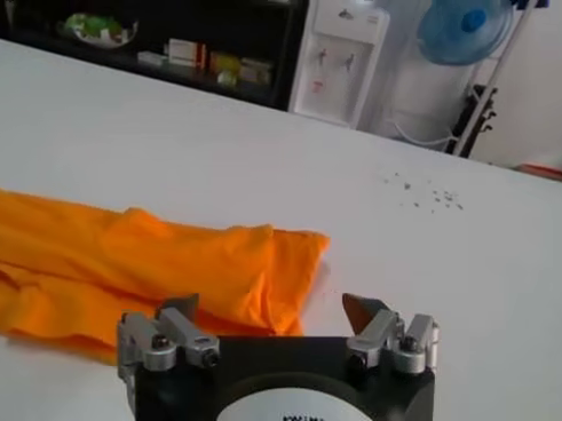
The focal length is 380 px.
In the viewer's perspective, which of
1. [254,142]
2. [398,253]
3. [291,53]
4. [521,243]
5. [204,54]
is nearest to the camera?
[398,253]

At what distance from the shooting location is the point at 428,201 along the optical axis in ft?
1.648

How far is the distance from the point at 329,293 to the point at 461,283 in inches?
5.71

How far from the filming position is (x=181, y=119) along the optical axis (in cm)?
56.8

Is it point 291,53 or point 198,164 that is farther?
point 291,53

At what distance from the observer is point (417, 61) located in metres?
1.742

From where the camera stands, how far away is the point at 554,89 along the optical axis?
174.0 centimetres

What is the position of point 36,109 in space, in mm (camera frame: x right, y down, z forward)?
(-353, -146, 513)

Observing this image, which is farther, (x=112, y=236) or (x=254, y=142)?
(x=254, y=142)

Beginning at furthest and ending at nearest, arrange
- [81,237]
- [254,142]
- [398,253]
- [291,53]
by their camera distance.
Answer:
1. [291,53]
2. [254,142]
3. [398,253]
4. [81,237]

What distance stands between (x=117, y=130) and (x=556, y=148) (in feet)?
6.779

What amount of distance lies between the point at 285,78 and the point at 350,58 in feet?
1.342

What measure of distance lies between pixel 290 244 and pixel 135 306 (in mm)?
148

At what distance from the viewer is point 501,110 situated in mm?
1830

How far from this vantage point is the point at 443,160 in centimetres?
61.7

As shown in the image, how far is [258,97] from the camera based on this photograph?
1.701 m

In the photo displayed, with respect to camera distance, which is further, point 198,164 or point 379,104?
point 379,104

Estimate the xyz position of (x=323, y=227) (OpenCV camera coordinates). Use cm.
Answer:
(4.6, 1.8, 41.6)

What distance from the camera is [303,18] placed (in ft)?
5.200

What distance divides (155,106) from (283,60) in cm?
108.6

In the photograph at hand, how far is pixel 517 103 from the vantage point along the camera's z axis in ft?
5.900

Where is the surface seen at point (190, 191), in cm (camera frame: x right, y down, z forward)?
(-10.4, -2.2, 42.3)

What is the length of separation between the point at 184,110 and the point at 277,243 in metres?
0.344
